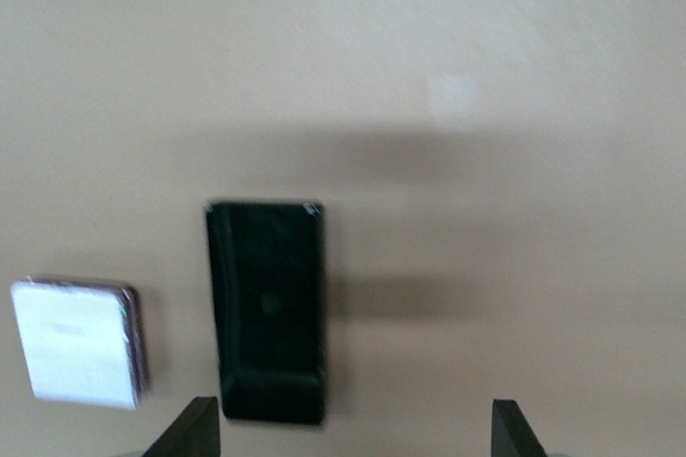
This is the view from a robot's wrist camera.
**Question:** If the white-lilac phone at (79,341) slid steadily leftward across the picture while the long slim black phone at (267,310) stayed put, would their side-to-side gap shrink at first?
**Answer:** No

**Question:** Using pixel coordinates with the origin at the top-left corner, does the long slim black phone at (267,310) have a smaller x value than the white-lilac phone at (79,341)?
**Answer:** No

